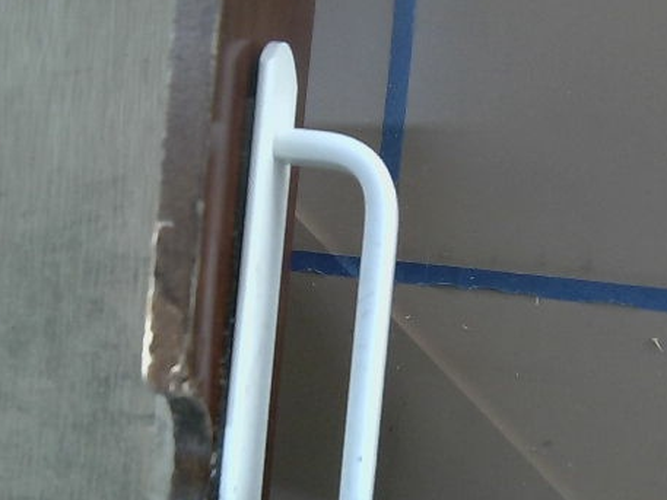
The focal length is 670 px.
[request] farther from camera: point (x=222, y=149) or point (x=345, y=126)?
A. point (x=345, y=126)
B. point (x=222, y=149)
[reply] A.
[request] How far is point (x=345, y=126) to point (x=561, y=467)?
A. 7.1 inches
B. 4.1 inches
C. 2.4 inches
D. 1.4 inches
[reply] A.
[request] Camera distance of point (x=149, y=50)?
A. 8.3 inches
B. 17.3 inches
[reply] A.
[request] Tell me the distance from the camera to point (x=561, y=467).
A. 35.6 inches
B. 11.1 inches
C. 19.9 inches
D. 6.2 inches
[reply] B.
[request] From this vantage point, how far off is point (x=149, y=258)?
A. 8.0 inches
B. 15.2 inches
[reply] A.
[request] What distance is point (x=224, y=118) from the camera at?
A. 9.5 inches
B. 5.6 inches
[reply] B.
